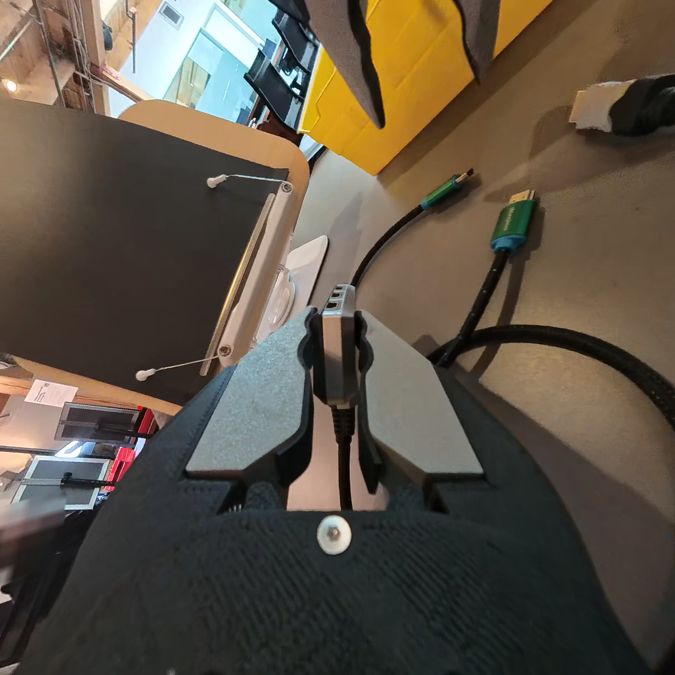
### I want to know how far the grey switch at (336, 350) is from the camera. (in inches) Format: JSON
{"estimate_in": 4.5}

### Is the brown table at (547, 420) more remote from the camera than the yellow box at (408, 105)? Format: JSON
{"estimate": false}

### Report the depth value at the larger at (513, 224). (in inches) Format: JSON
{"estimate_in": 6.3}

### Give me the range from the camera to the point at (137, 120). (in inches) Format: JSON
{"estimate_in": 13.2}

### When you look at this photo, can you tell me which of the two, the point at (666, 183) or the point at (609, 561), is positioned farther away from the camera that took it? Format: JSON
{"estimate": "point at (666, 183)"}

